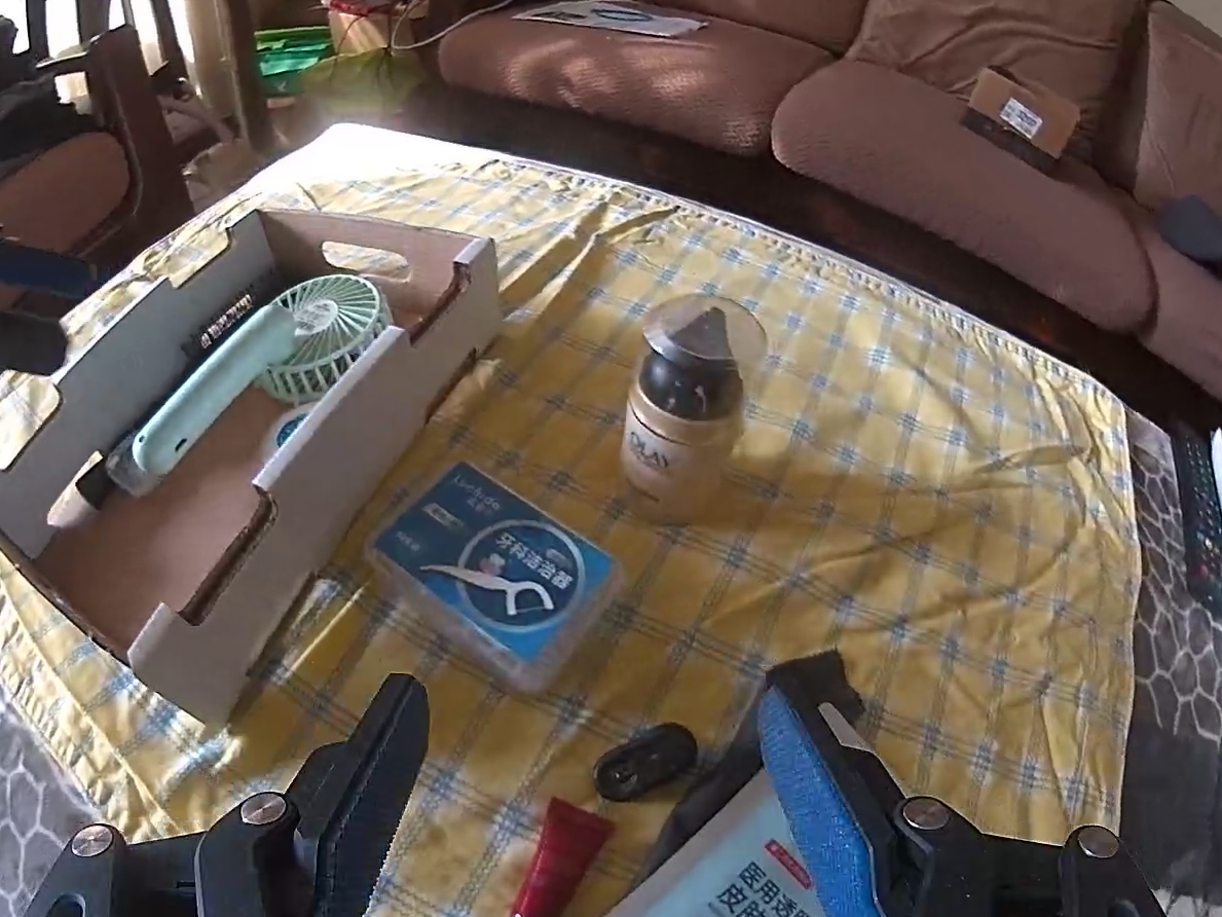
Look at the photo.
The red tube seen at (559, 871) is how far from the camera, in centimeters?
19.1 centimeters
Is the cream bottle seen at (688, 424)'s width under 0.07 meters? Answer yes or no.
yes
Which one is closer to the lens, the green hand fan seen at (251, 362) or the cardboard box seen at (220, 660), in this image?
the cardboard box
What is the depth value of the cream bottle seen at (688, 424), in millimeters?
233 millimeters
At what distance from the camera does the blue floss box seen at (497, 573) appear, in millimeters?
230 millimeters
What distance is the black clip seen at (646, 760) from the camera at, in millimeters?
215 millimeters
